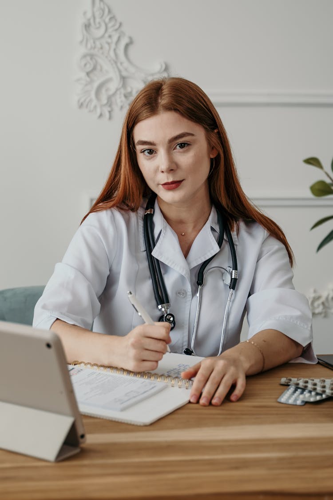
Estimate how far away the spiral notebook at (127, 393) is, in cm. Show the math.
Edge pixels: (69, 374), (202, 358)
Actual span ≈ 26.6 cm
Apparent span = √((202 − 69)² + (374 − 358)²) = 134 px
Focal length ≈ 580 px
Depth = focal length × actual span ÷ apparent span = 580 × 26.6 ÷ 134 = 115.1 cm
